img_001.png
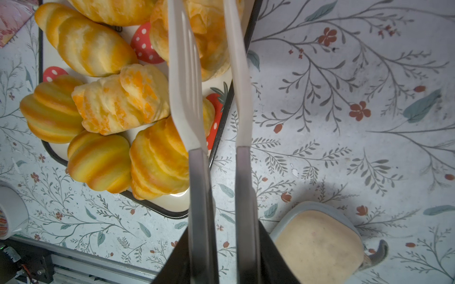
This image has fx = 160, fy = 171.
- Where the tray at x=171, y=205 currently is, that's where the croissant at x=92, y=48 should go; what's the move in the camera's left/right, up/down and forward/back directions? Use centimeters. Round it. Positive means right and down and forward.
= (7, 18, 5)
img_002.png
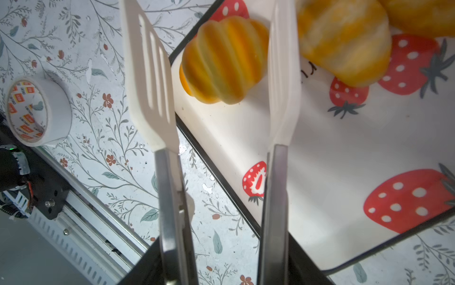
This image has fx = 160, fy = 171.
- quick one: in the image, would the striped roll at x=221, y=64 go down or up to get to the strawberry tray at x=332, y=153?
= down
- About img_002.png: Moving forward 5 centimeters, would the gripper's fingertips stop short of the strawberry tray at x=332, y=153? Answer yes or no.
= Yes
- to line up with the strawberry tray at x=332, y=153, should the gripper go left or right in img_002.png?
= right
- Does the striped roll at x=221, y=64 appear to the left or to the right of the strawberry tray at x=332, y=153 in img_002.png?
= left
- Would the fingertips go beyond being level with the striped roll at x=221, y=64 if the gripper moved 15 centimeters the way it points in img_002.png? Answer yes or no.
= Yes
